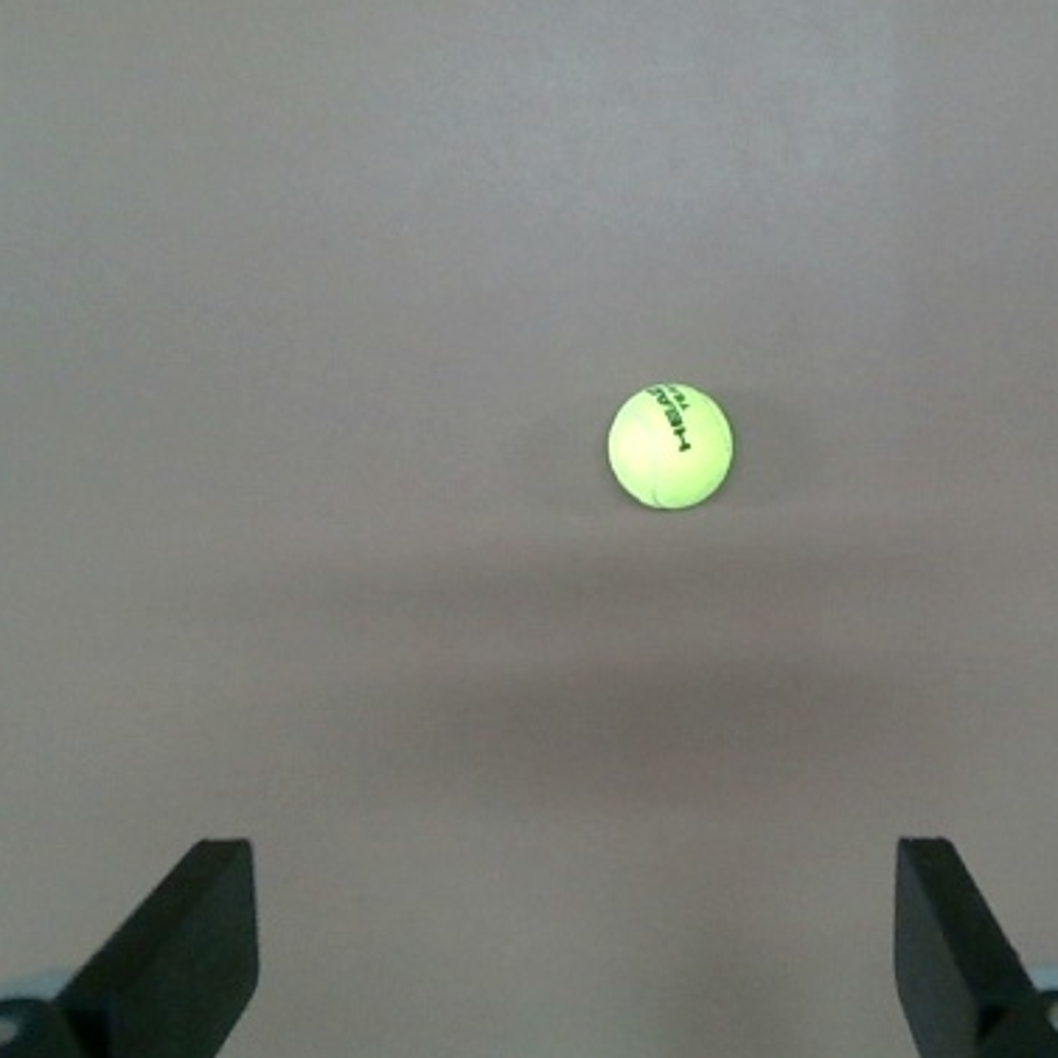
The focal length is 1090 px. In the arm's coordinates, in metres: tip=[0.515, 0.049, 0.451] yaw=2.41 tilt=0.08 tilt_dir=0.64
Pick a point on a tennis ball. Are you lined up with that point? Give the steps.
Tennis ball: pixel (669, 436)
Going straight down, the gripper lands at: (641, 439)
Error right in the picture ≈ 0.015 m
Error up in the picture ≈ 0.001 m
Picture right, in the arm's axes = (cos(yaw), sin(yaw)) = (cos(2.41), sin(2.41)) = (-0.744, 0.668)
Picture up, in the arm's axes = (-sin(yaw), cos(yaw)) = (-0.668, -0.744)
Move = error right * picture right + error up * picture up = 0.015 * (-0.744, 0.668) + 0.001 * (-0.668, -0.744) = (-0.012, 0.009) m
Target = tip + move = (0.515, 0.049) + (-0.012, 0.009) = (0.503, 0.058) m
Distance to move = sqrt((-0.012)^2 + 0.009^2) = 0.015 m
Lined up (within 0.02 m)? 0.015 < 0.02, so yes
